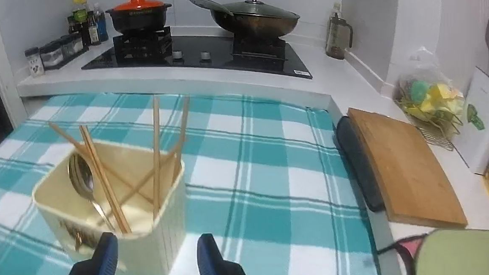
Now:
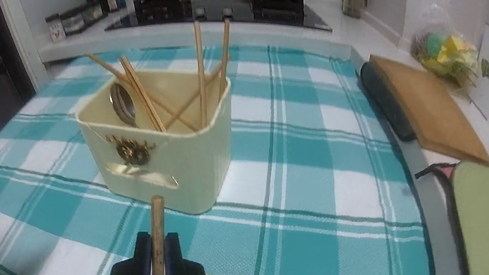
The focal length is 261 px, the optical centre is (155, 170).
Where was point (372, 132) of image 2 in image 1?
[341, 196]
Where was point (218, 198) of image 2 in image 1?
[170, 273]
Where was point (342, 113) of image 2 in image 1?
[310, 176]
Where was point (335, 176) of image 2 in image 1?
[292, 251]
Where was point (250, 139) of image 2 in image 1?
[209, 209]
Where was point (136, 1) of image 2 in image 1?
[115, 38]
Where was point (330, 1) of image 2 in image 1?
[314, 40]
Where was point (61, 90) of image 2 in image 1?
[33, 134]
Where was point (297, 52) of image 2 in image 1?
[272, 102]
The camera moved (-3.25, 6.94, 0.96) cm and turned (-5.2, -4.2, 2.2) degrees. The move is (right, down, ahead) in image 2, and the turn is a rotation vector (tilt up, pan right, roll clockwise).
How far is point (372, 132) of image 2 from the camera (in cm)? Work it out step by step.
Same point in image 1: (341, 196)
Lens distortion: too large to triangulate
Estimated depth ≈ 34.6 cm
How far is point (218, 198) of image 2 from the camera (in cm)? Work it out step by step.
Same point in image 1: (170, 273)
Lens distortion: too large to triangulate
Estimated depth ≈ 32.2 cm
